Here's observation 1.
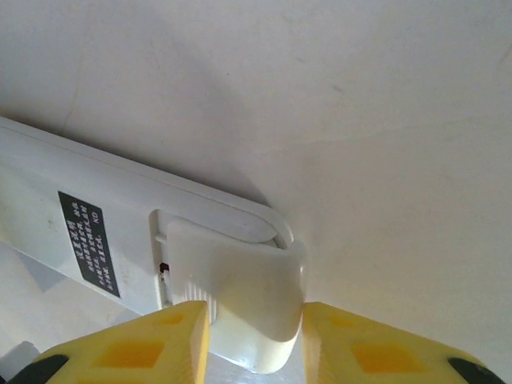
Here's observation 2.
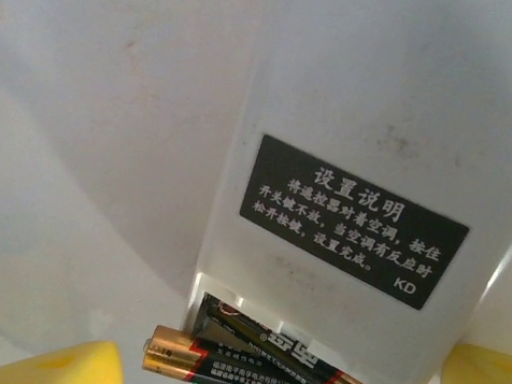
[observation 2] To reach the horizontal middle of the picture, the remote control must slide left.
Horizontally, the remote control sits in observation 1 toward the left.
